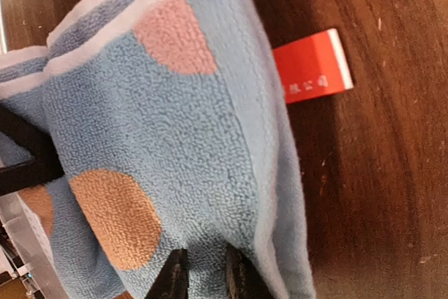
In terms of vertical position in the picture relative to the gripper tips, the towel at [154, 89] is further up.
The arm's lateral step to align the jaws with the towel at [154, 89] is 1.7 cm left.
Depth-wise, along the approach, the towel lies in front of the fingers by 1.2 cm.
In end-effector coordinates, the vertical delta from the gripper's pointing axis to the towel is 6.3 cm up.
